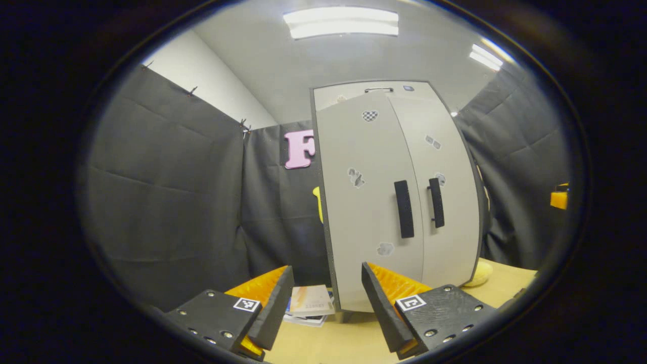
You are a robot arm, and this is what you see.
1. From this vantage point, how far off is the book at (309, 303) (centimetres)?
It's about 53.3 cm away.
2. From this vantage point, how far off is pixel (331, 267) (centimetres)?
It's about 45.4 cm away.
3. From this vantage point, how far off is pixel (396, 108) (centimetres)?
It's about 45.7 cm away.
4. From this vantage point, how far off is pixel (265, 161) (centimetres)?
It's about 113.8 cm away.
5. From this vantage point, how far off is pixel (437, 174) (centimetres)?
It's about 39.3 cm away.
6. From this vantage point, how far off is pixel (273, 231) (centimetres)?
It's about 97.0 cm away.
